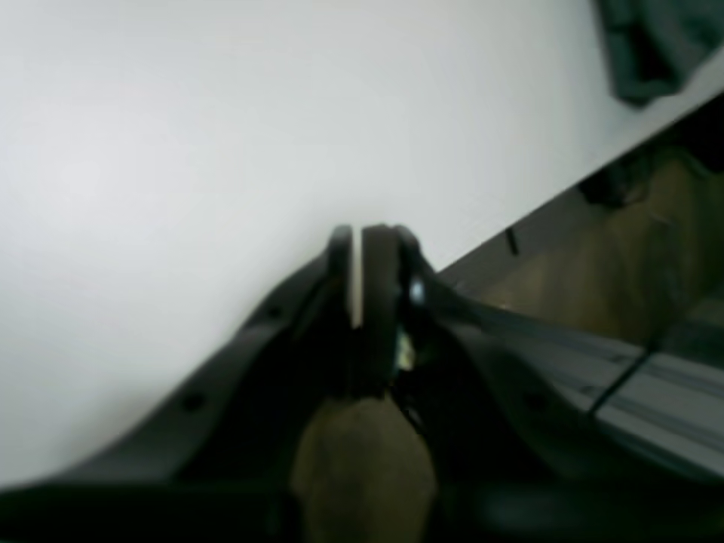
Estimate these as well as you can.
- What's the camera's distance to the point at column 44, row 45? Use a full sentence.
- The z-distance from the camera to the point at column 44, row 45 is 0.150 meters.
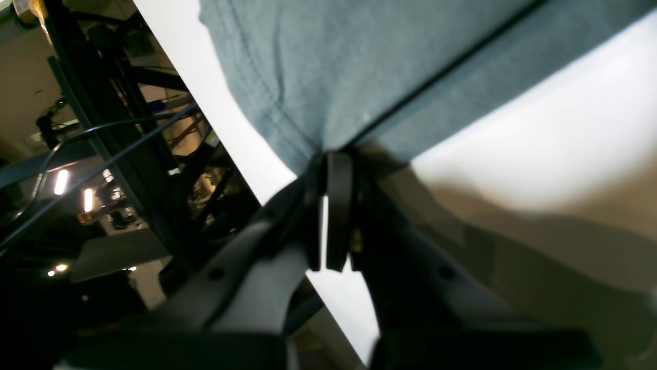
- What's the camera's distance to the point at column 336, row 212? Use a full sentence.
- The z-distance from the camera to the point at column 336, row 212 is 0.092 meters.
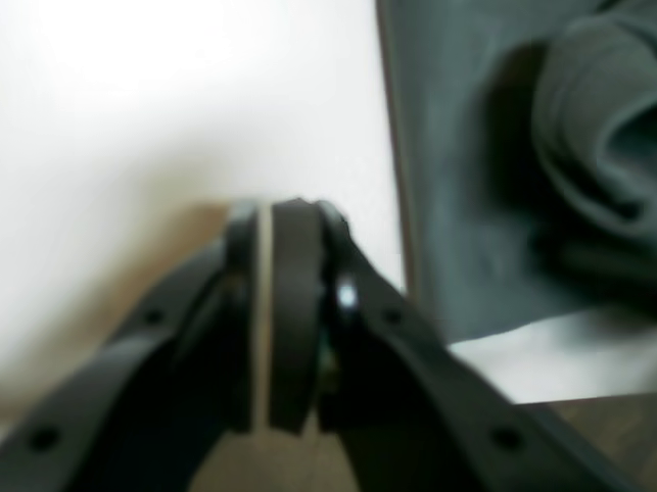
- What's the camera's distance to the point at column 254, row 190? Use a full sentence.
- The z-distance from the camera to the point at column 254, row 190 is 0.174 meters.
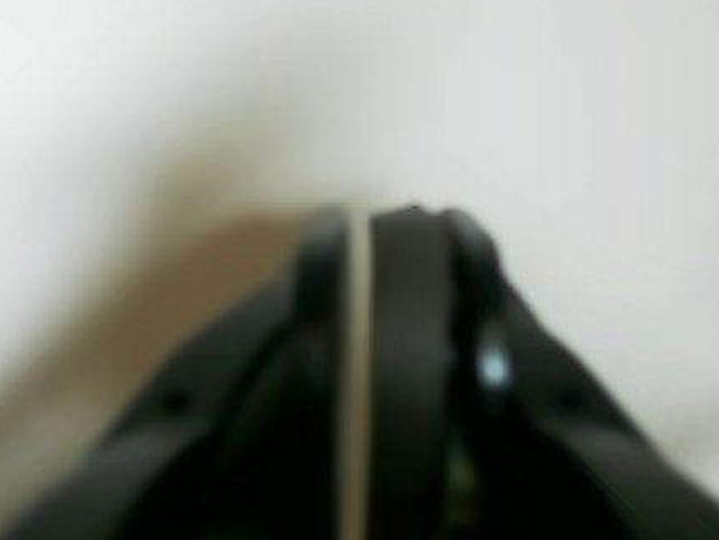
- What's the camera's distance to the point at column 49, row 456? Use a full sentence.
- The z-distance from the camera to the point at column 49, row 456 is 0.171 meters.
